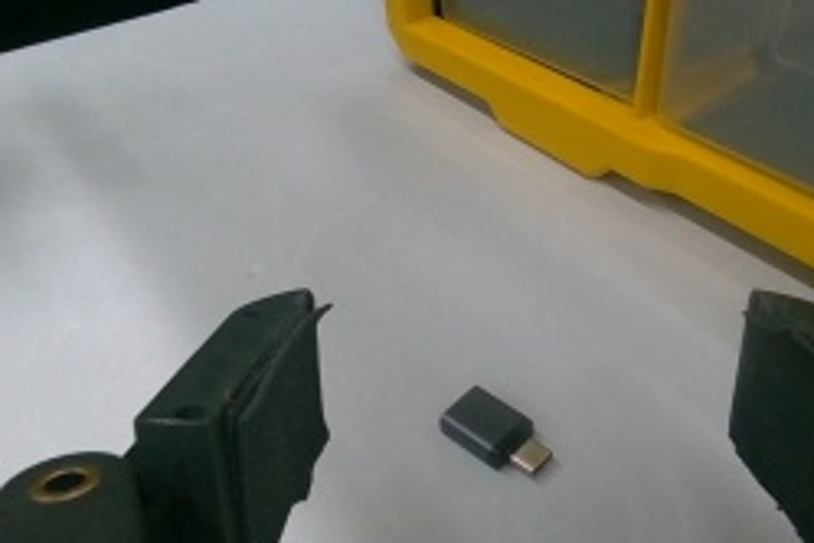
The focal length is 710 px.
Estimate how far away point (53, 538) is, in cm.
6.0
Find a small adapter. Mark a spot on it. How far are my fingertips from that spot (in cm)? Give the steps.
Where the fingertips would meet: at (529, 365), depth ~ 11.2 cm
Small adapter: at (495, 430), depth ~ 17.1 cm
Forward = object depth - fingertip depth = 17.1 - 11.2 = 5.9 cm
Right of the fingertips ~ -0.3 cm
Down from the fingertips ~ 1.9 cm
Total distance = sqrt(forward**2 + right**2 + down**2) = sqrt(5.9**2 + (-0.3)**2 + 1.9**2) = 6.2 cm
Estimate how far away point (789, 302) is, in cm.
10.2
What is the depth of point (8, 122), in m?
0.304
